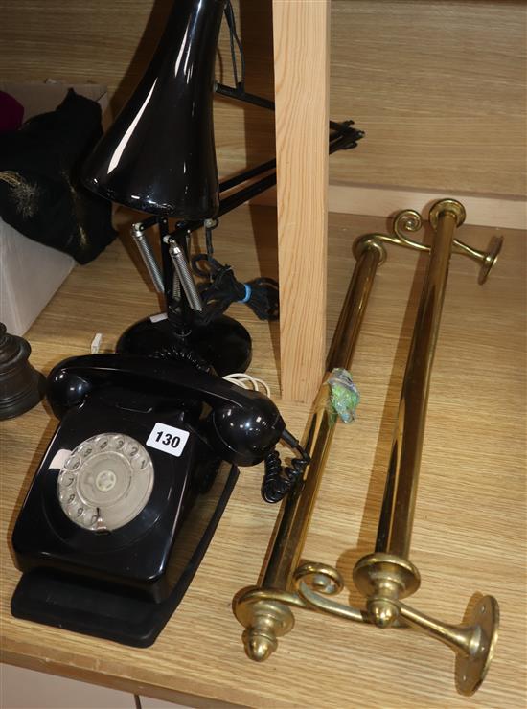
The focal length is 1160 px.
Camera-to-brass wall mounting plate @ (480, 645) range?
820 millimeters.
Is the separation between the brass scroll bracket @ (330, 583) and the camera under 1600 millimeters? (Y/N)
Y.
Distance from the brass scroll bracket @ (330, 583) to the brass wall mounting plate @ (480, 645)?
They're about 114 millimeters apart.
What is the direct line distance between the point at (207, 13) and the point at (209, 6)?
About 6 millimeters.
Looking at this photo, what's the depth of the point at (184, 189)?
I'd say 909 millimeters.
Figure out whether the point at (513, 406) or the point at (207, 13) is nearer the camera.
The point at (207, 13) is nearer.
